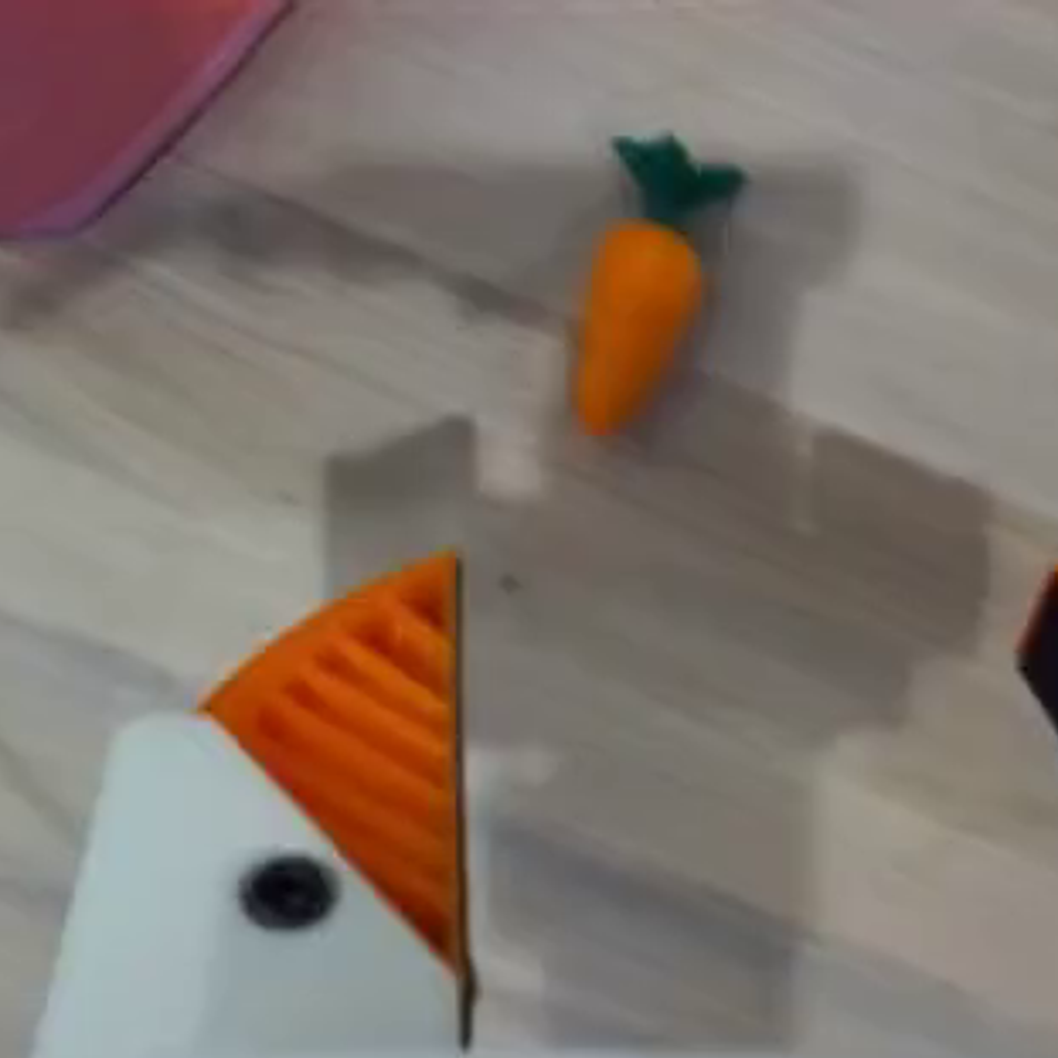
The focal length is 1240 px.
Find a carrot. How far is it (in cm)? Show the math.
Pixel: (648, 273)
Edge pixels: (627, 419), (683, 146)
Span in pixels = sqrt((683 - 627)^2 + (419 - 146)^2) = 279 px
True span: about 7.7 cm
Depth = focal length * true span / span in pixels = 1240 * 7.7 / 279 = 34.2 cm
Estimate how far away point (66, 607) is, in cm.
36.8
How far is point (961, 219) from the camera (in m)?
0.346
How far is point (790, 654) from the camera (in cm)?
35.8
